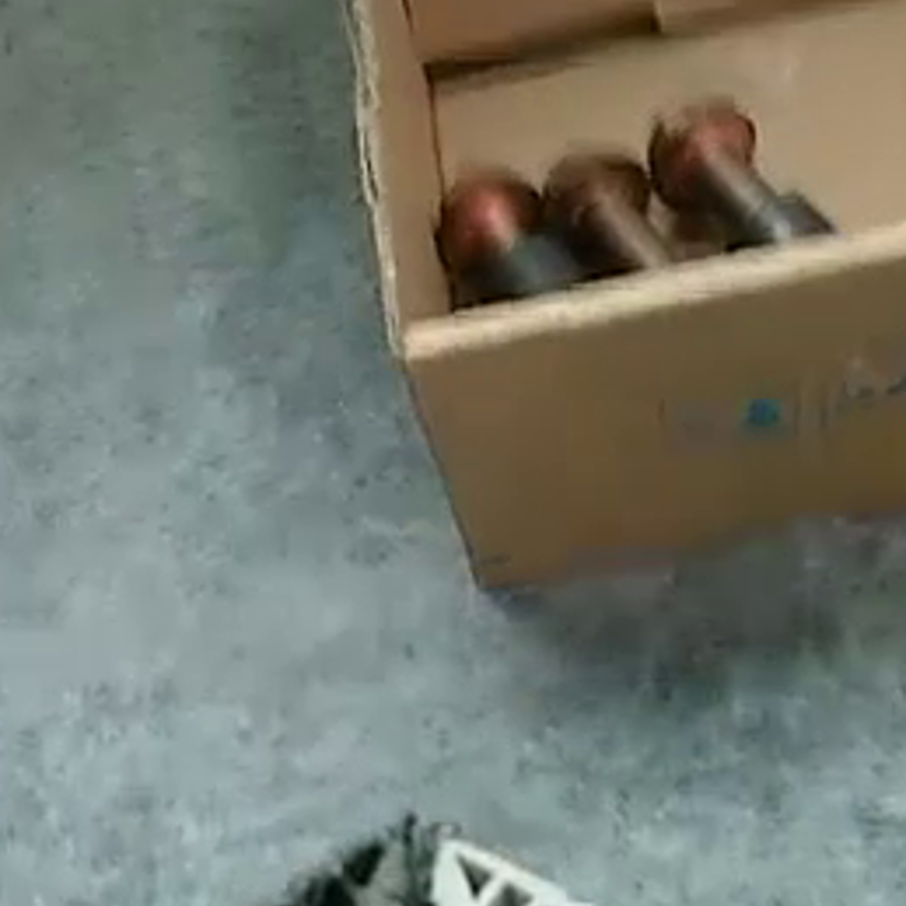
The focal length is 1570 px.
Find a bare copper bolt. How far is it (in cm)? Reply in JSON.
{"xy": [599, 187], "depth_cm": 27.1}
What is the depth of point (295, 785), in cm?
23.0
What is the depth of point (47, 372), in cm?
29.7
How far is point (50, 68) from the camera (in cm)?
36.0
